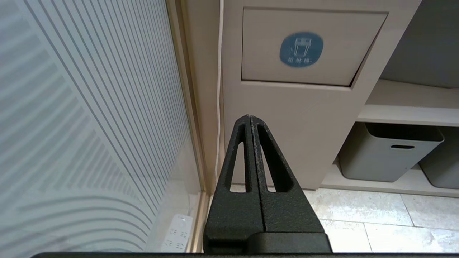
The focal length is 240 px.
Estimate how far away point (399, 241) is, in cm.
89.7
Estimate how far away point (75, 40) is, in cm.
20.8
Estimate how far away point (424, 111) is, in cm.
74.8
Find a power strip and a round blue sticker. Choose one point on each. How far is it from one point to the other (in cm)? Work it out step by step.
Power strip: at (174, 243), depth ≈ 59.0 cm
Round blue sticker: at (302, 47), depth ≈ 56.6 cm
Gap in the image plane ≈ 58.1 cm
Depth gap = 59.0 − 56.6 = 2.4 cm
Distance = √(gap in the image plane² + depth gap²) = √(58.1² + 2.4²) = 58.1 cm
